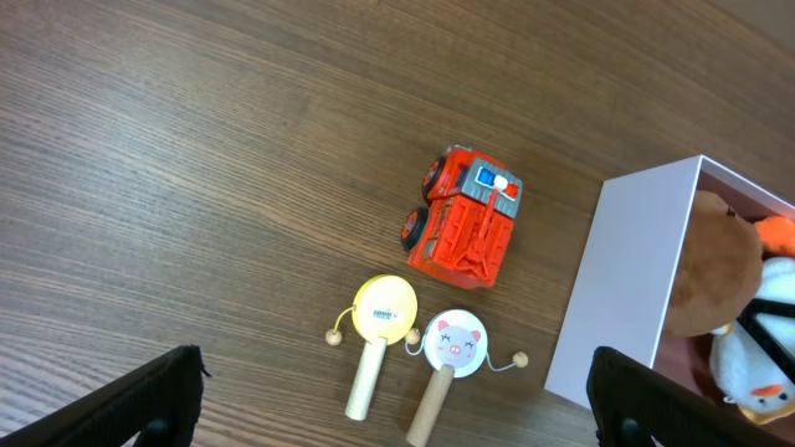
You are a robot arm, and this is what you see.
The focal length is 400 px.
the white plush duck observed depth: 309 mm
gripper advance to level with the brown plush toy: 158 mm
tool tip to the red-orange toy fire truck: 159 mm
